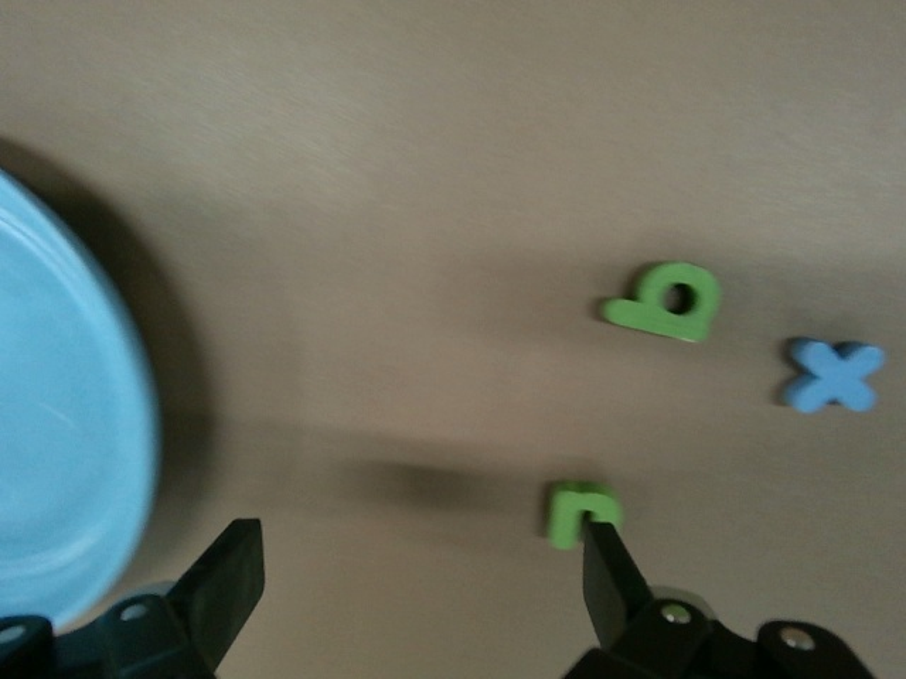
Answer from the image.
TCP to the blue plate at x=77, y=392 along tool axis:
1.6 inches
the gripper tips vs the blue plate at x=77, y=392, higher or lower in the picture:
Lower
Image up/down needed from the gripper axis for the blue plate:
Up
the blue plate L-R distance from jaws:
Left: 5.2 inches
